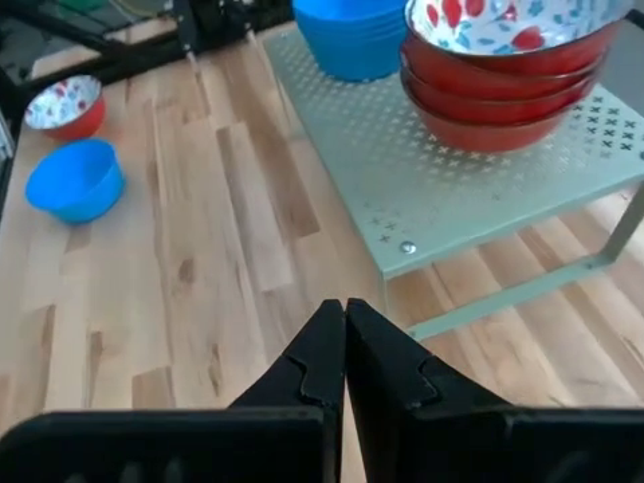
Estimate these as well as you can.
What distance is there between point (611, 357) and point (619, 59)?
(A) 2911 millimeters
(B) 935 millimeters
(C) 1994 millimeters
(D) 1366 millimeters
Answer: C
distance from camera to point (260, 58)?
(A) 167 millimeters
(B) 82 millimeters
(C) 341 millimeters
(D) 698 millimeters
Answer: D
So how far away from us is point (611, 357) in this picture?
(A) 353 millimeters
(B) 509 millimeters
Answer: A
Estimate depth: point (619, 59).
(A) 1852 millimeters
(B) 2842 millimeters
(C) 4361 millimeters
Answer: A
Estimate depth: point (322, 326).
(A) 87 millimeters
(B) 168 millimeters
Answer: A
